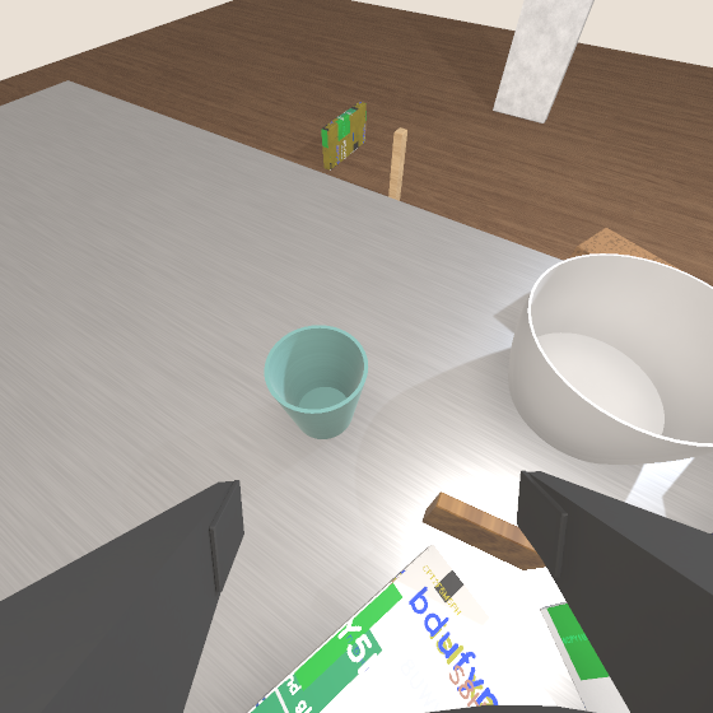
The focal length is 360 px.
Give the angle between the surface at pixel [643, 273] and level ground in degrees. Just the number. 87
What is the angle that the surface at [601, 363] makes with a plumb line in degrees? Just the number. 90
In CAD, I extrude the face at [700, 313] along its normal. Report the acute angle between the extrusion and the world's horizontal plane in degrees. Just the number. 6
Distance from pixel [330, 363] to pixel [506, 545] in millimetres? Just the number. 184
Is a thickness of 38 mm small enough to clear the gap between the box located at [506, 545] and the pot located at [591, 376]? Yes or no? Yes
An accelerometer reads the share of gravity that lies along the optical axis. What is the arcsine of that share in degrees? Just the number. 56
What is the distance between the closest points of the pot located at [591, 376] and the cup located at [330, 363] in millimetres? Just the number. 119
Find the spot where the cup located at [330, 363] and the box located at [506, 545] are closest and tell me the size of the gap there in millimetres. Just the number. 82
